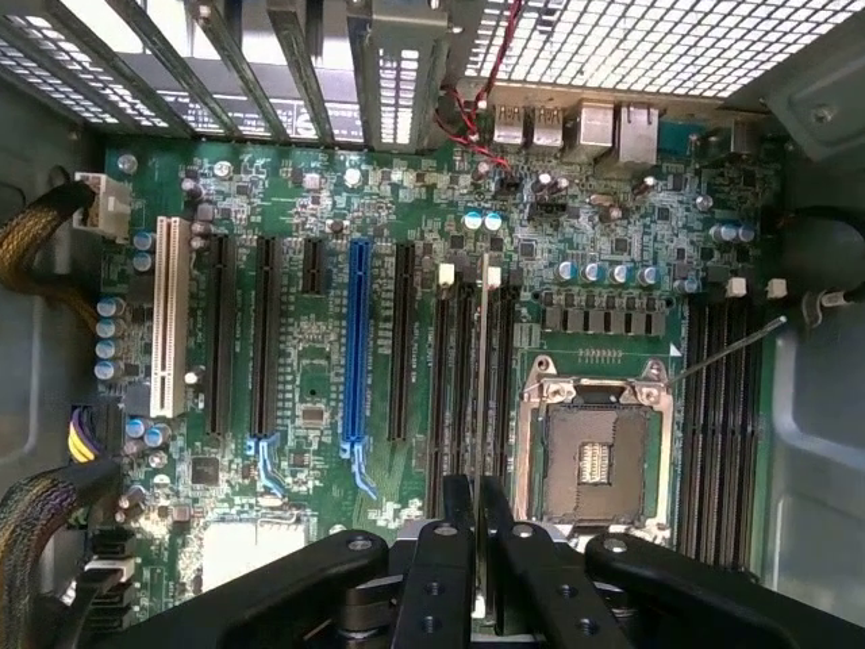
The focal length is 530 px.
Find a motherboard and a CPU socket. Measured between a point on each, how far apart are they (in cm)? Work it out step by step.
Motherboard: at (311, 202), depth ≈ 24.4 cm
CPU socket: at (596, 452), depth ≈ 25.5 cm
Difference across the image ≈ 17.8 cm
Depth difference = 25.5 - 24.4 = 1.1 cm
Distance = √(difference across the image² + depth difference²) = √(17.8² + 1.1²) = 17.8 cm
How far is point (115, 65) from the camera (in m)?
0.17
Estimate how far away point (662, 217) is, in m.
0.26
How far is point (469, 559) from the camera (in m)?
0.10
